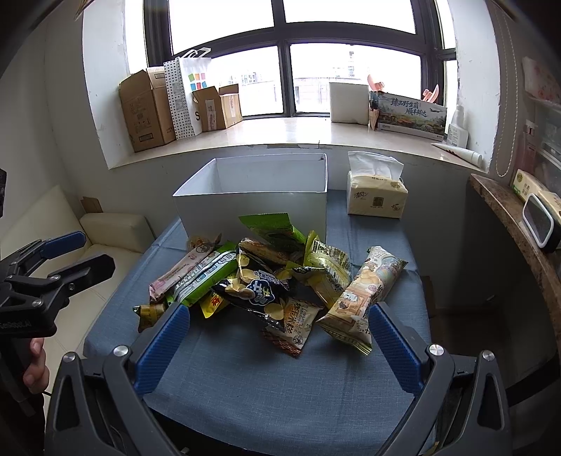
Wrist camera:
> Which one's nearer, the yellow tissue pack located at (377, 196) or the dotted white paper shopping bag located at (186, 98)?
the yellow tissue pack
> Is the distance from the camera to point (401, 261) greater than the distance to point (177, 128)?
no
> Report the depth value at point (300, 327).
268 millimeters
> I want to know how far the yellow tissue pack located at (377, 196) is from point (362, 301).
276 millimeters
